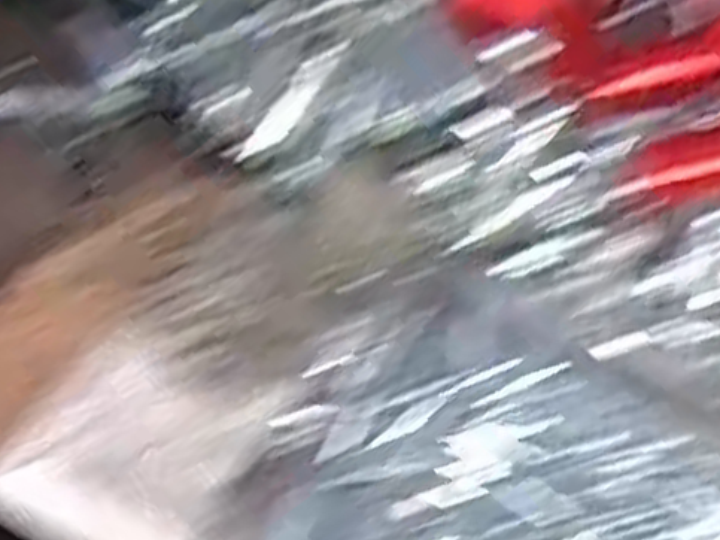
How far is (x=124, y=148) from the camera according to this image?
555mm

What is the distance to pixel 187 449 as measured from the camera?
1.487 feet

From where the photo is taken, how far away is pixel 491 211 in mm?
517

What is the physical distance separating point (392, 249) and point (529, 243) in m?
0.064

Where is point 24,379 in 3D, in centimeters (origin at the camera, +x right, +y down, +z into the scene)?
(-14.3, 4.7, 48.8)

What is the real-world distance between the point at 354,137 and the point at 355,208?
0.129 ft

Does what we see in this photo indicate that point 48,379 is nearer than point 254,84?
Yes

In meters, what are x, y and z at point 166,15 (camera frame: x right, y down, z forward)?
(-0.099, -0.130, 0.602)

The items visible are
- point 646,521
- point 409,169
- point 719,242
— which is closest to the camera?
point 646,521

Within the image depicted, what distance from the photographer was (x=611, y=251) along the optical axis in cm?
48.9

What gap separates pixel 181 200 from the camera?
0.540m

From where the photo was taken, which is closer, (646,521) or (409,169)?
(646,521)

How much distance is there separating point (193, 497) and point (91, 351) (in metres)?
0.094

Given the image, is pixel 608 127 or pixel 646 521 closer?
pixel 646 521

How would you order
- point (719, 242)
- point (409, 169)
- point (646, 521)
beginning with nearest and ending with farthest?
point (646, 521) → point (719, 242) → point (409, 169)

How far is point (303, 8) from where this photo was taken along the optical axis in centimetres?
57.7

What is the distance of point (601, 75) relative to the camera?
52.9 cm

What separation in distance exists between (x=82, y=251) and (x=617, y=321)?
24.6 cm

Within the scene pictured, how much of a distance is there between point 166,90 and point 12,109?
0.074 metres

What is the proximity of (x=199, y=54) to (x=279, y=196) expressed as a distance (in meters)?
0.085

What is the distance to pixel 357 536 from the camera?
0.421 m

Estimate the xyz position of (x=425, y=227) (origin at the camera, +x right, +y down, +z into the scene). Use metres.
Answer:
(0.031, -0.019, 0.525)

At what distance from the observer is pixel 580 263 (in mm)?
490
